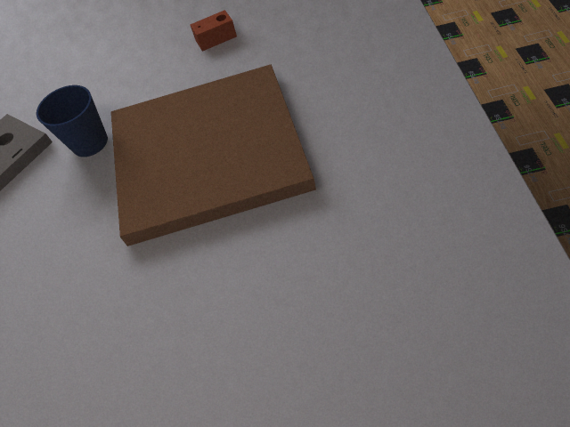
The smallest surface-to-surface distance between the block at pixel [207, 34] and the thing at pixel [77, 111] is 0.207 m.
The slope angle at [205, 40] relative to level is 90°.
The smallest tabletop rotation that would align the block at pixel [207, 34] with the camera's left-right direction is 25°.
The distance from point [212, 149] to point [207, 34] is 0.255 m.
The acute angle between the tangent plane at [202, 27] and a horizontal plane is 1°.
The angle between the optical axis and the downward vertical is 35°.
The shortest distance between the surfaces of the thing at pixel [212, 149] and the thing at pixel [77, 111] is 0.013 m.
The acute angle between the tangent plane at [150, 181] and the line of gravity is 90°.
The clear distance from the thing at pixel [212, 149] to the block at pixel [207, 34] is 0.111 m.
